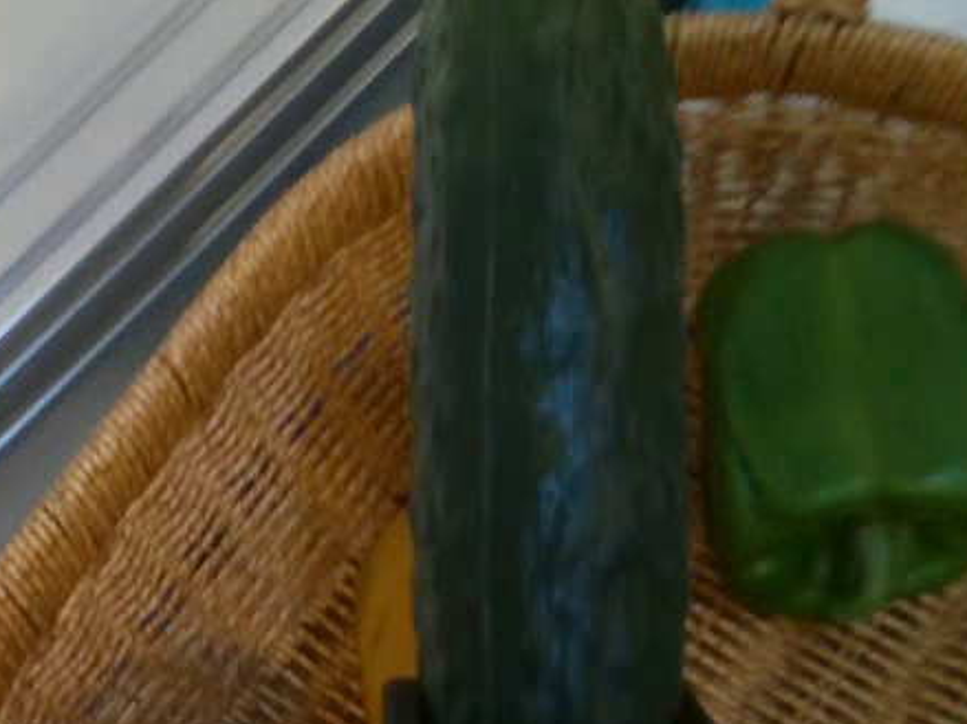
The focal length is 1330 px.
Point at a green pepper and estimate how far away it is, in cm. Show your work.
Pixel: (851, 348)
Endpoints: (841, 238), (863, 616)
Size in pixels = sqrt((863 - 841)**2 + (616 - 238)**2) = 379 px
True size ~ 8.7 cm
Distance from the camera = focal length * true size / size in pixels = 1330 * 8.7 / 379 = 30.5 cm
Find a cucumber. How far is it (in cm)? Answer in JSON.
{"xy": [547, 196], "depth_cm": 14.1}
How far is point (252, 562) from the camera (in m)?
0.328
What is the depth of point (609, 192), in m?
0.141
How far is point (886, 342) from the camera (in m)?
0.292
